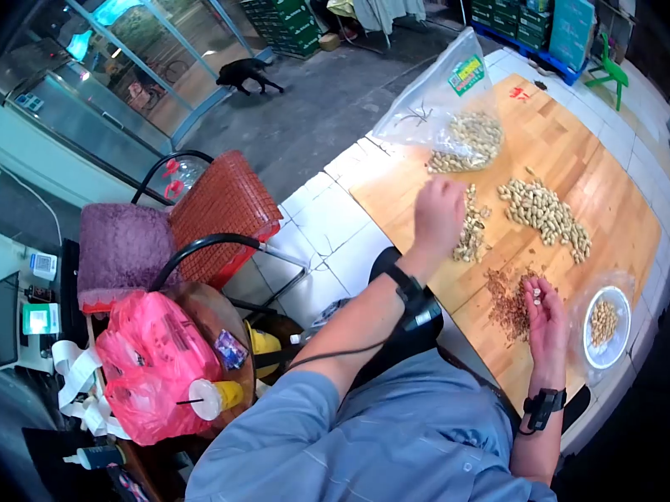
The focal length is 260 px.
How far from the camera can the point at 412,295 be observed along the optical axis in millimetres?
379

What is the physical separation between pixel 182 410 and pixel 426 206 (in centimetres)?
71.4

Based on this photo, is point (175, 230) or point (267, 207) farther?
point (175, 230)

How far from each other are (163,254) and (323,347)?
87.4 cm

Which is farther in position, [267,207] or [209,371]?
[267,207]

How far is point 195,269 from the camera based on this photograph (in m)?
0.901

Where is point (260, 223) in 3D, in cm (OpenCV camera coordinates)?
(-25.1, -9.1, 84.0)

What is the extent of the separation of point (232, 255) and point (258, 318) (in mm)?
525

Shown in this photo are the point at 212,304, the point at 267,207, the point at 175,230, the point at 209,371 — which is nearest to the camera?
the point at 209,371

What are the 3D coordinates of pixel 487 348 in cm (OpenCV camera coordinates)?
(32.5, 20.9, 44.9)

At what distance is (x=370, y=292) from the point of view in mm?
398

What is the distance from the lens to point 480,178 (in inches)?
21.49

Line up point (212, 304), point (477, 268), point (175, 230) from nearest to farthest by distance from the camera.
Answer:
1. point (477, 268)
2. point (212, 304)
3. point (175, 230)

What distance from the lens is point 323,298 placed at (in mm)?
1227

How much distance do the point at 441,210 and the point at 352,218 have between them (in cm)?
87.6

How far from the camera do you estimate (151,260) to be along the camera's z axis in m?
0.806

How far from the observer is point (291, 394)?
0.259 m

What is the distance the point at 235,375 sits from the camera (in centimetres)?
59.9

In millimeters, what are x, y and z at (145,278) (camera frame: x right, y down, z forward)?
(-678, 100, 734)

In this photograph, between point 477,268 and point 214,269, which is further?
point 214,269

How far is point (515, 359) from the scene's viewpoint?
1.357 feet

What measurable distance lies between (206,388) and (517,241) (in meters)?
0.784

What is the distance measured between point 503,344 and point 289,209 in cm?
122.4
